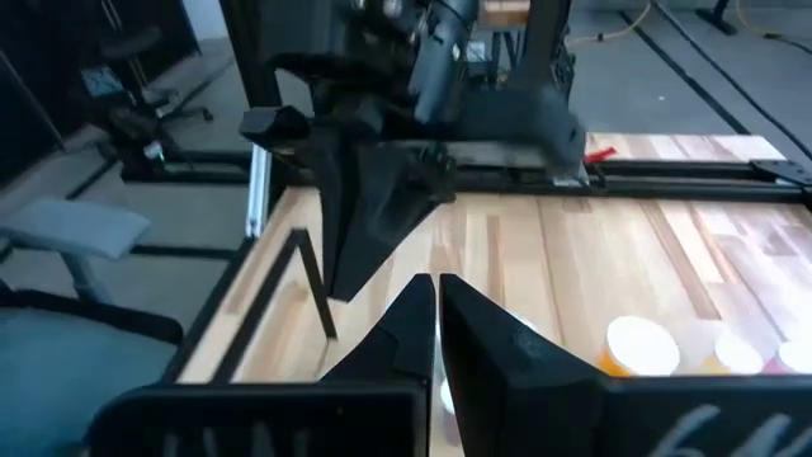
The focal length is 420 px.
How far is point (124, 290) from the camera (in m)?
1.615
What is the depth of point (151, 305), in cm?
154.3
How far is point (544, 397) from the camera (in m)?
0.049
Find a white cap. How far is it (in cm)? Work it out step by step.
Location: (643, 349)
Edges: (608, 345), (676, 345)
Span in pixels = 676 - 608 = 68 px
Real span: about 4.5 cm
Distance = focal length * real span / span in pixels = 420 * 4.5 / 68 = 27.8 cm
